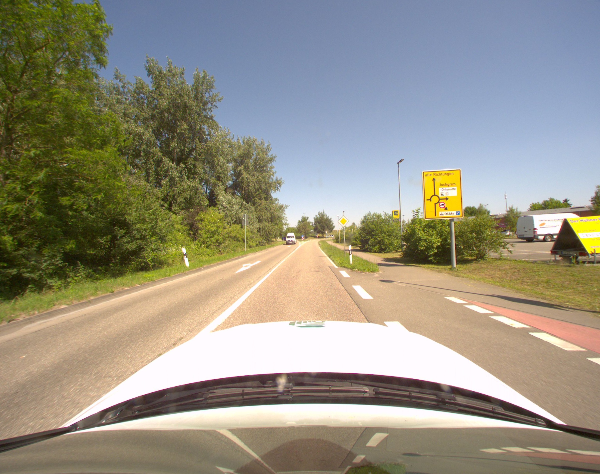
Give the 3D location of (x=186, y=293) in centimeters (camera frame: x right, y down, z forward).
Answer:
(-324, 158, 618)

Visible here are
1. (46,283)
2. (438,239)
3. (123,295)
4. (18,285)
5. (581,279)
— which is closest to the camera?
(123,295)

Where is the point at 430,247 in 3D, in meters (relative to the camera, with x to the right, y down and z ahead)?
(6.80, 0.64, 12.06)

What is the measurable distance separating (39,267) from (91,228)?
2.34 meters

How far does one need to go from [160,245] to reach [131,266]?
1.47 meters

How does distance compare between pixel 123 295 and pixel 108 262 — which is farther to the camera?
pixel 108 262

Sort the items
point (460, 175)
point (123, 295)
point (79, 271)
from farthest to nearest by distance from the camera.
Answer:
point (460, 175) > point (79, 271) > point (123, 295)

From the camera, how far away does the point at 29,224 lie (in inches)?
353

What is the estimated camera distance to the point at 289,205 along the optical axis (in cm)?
4545

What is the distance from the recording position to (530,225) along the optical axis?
21323mm

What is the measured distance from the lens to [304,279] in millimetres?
7925

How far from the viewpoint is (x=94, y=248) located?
9687mm

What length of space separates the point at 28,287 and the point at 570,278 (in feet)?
56.1

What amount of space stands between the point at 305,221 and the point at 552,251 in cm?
6847

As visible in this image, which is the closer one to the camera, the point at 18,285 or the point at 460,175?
the point at 18,285

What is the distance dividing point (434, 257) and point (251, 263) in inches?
408

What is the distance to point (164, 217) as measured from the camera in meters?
11.2

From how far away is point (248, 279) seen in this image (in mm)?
8079

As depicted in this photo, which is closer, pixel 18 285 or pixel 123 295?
pixel 123 295

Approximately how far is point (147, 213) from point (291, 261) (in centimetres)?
790

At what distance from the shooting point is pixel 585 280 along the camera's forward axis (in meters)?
6.46

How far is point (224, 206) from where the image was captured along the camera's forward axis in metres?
31.5

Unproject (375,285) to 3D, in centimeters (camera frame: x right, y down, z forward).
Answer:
(215, 150, 681)
